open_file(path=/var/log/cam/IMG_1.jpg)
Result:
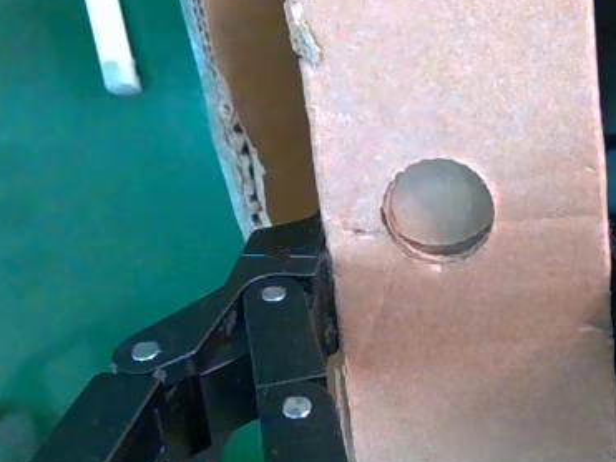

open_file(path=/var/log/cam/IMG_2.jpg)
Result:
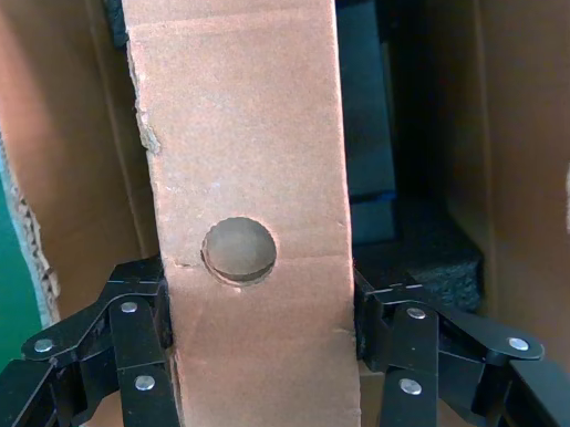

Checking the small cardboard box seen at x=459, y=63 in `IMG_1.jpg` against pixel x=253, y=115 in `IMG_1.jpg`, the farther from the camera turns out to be pixel x=253, y=115 in `IMG_1.jpg`.
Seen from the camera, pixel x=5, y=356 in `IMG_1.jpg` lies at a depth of 1.861m.
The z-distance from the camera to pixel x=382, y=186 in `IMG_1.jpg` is 0.134m.
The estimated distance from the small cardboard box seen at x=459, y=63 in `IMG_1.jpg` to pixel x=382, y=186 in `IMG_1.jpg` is 0.027m.
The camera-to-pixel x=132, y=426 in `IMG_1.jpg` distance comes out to 0.102m.
